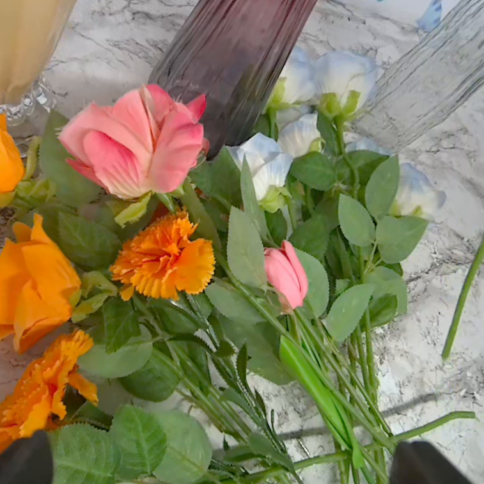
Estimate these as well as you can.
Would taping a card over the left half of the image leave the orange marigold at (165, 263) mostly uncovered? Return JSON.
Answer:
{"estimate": "no"}
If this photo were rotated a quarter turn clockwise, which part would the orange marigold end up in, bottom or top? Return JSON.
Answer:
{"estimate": "top"}
